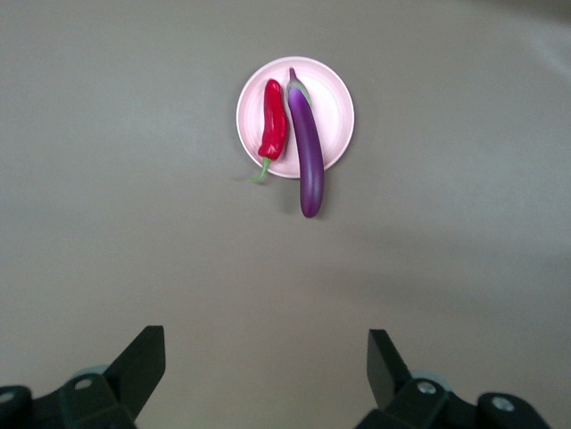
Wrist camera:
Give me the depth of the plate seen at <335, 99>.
About 59.0 cm from the camera.
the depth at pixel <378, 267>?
I'd say 63.3 cm.
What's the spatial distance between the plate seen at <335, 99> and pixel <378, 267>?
About 30.8 cm.
